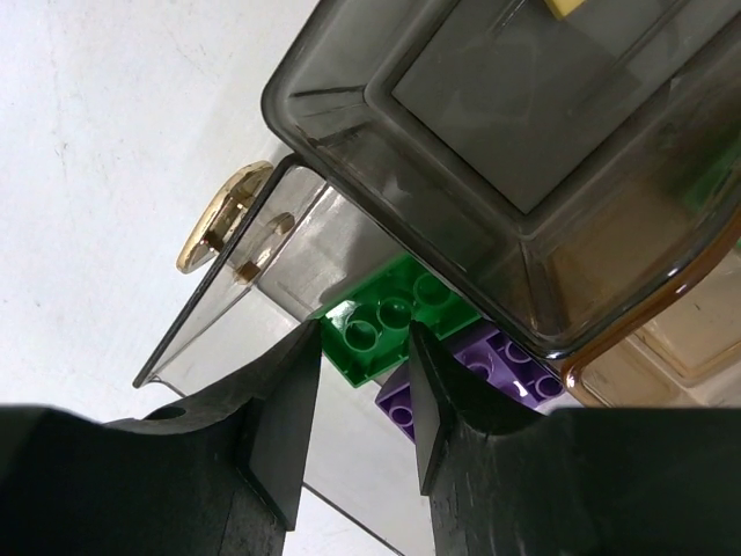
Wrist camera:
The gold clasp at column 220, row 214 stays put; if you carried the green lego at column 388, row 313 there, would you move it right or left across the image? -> left
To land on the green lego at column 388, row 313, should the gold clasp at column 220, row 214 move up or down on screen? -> down
